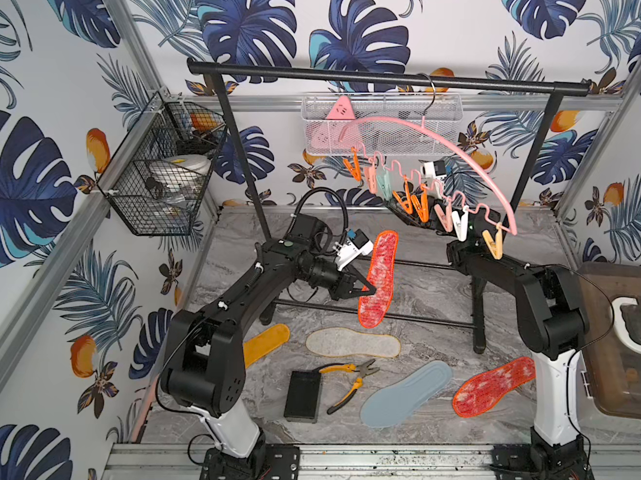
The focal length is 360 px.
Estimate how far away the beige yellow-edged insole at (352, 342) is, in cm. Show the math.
True size: about 24.5 cm
Endpoints: (305, 341), (400, 344)
Apparent size = sqrt((400 - 305)^2 + (344 - 341)^2) = 95 px
Distance = focal length * true size / apparent size = 360 * 24.5 / 95 = 92.8 cm
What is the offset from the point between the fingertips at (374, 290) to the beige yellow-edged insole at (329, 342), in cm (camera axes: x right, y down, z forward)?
-11.3, 14.7, 12.0
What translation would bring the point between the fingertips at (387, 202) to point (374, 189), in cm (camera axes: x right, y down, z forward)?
-2.7, -3.0, 2.3
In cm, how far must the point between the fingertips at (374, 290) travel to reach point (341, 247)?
13.1
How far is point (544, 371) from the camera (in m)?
0.61
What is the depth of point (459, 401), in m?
0.84
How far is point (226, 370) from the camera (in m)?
0.47
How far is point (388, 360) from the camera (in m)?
0.91
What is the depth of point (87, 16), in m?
0.72
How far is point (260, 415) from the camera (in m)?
0.83
